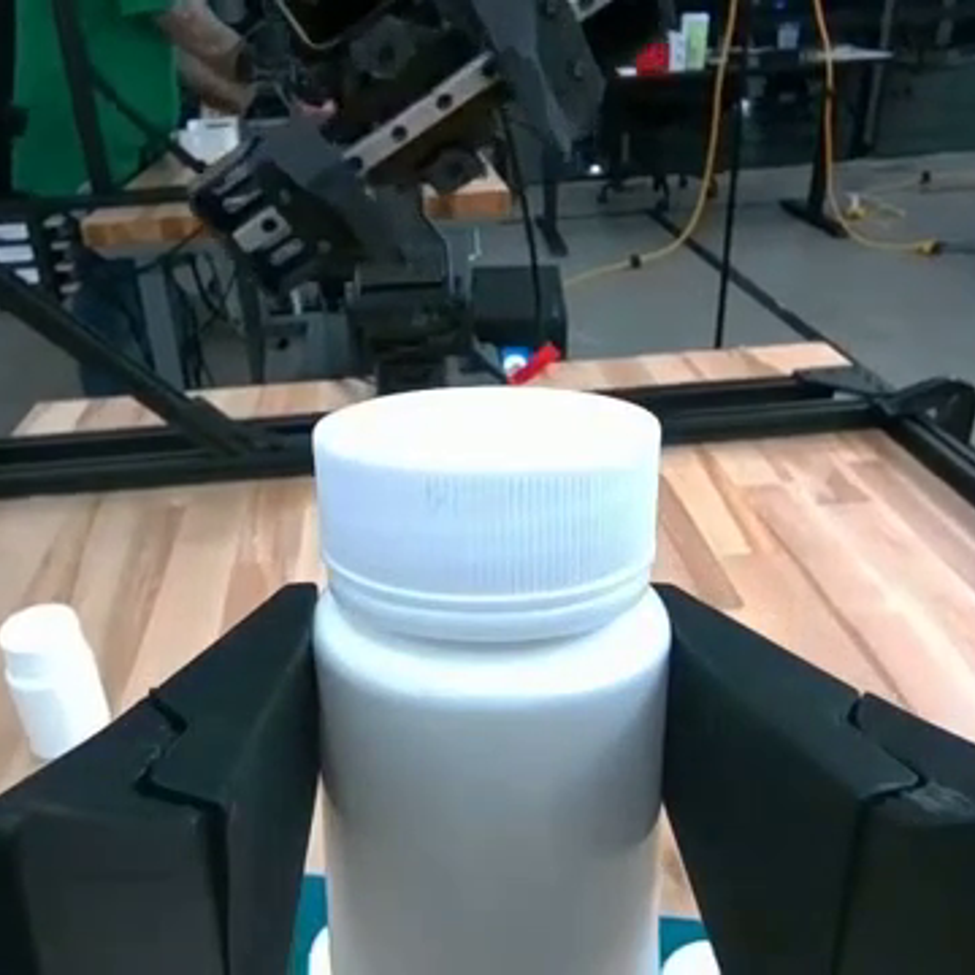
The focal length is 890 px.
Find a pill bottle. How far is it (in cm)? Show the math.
Position in the image: (494, 635)
Endpoints: (320, 681), (664, 681)
Size in the image = 664 - 320 = 344 px
Physical size ≈ 3.3 cm
Depth = focal length · physical size / size in the image = 890 · 3.3 / 344 = 8.5 cm
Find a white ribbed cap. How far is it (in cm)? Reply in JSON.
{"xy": [488, 483], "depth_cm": 7.5}
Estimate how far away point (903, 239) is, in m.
3.890
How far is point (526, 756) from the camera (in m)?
0.080
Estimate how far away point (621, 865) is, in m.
0.088
